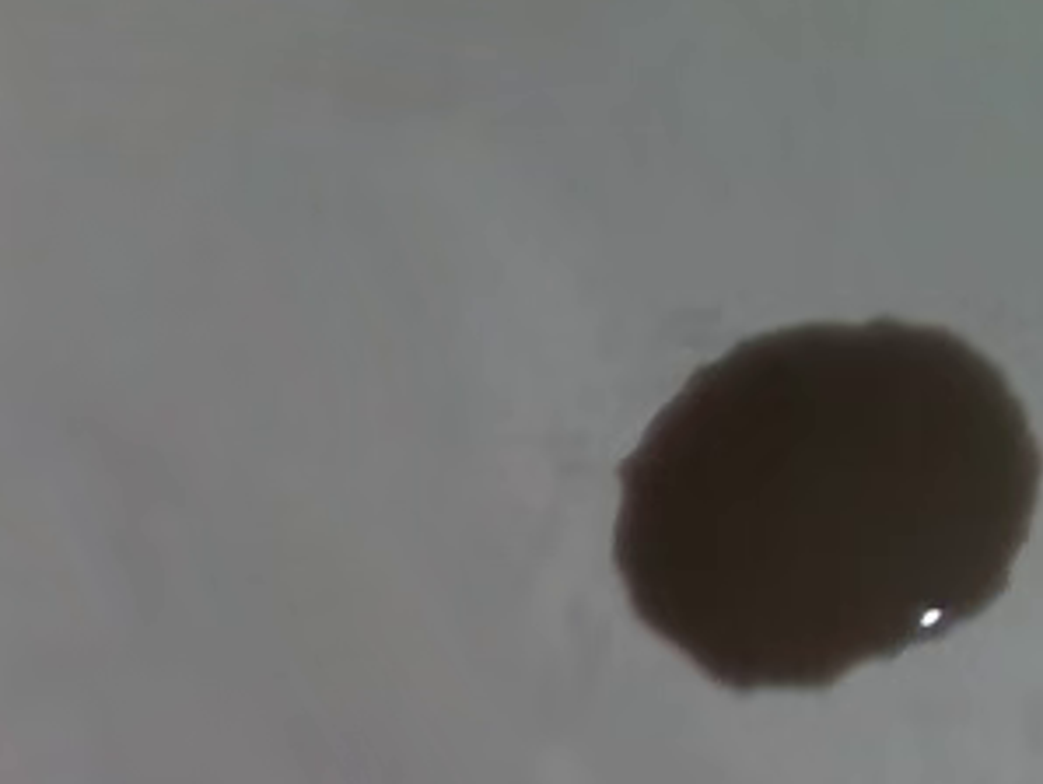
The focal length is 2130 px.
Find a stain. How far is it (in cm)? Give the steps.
Location: (831, 502)
Edges: (754, 336), (892, 654)
Size in the image = √((892 - 754)² + (654 - 336)²) = 347 px
Physical size ≈ 6.2 cm
Depth = focal length · physical size / size in the image = 2130 · 6.2 / 347 = 38.1 cm
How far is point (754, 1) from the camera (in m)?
0.410
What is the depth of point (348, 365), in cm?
36.8
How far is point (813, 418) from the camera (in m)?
0.376
